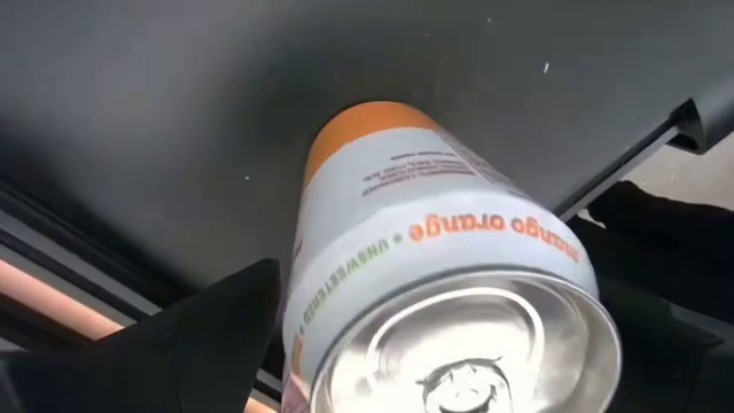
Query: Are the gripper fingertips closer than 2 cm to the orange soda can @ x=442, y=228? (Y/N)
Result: N
